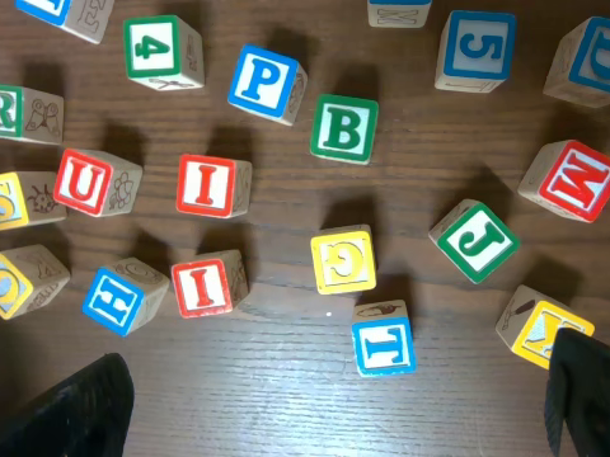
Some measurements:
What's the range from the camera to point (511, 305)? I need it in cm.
Maybe 21.9 cm.

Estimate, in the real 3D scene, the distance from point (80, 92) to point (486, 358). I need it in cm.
Roughly 28.8 cm.

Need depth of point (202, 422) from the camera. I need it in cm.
Looks like 26.8 cm.

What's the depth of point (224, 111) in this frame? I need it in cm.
Depth: 24.1 cm.

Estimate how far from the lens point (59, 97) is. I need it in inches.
10.0 in or so.

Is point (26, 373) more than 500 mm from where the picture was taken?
No

